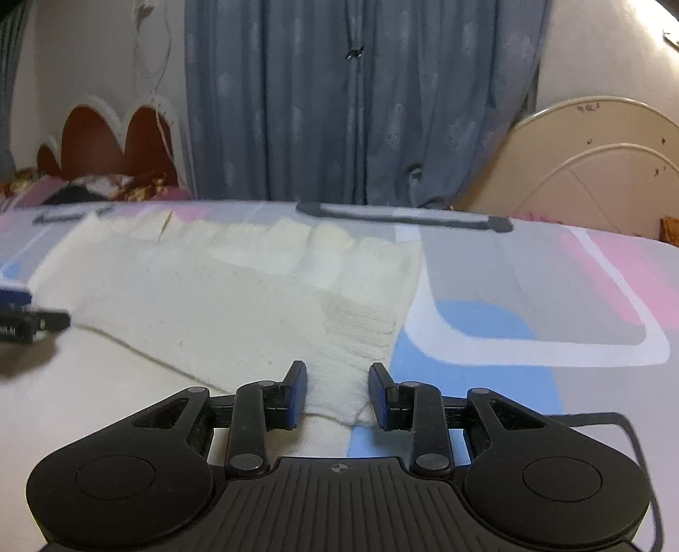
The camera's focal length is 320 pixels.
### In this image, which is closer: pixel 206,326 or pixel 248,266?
Pixel 206,326

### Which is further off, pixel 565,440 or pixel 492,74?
Pixel 492,74

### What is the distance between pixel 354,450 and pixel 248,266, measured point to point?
0.170m

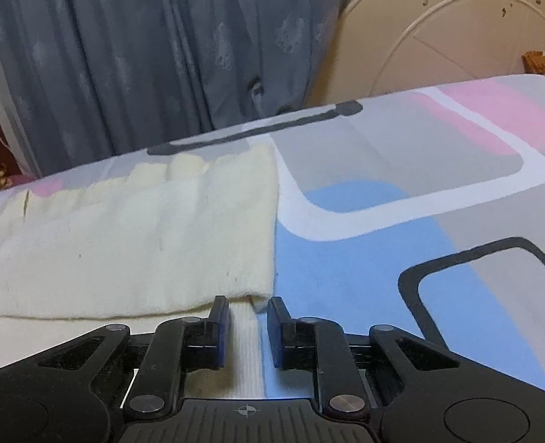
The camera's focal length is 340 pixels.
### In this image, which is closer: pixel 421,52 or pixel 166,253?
Pixel 166,253

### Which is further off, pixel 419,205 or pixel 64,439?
Pixel 419,205

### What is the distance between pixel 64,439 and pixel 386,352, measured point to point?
0.073m

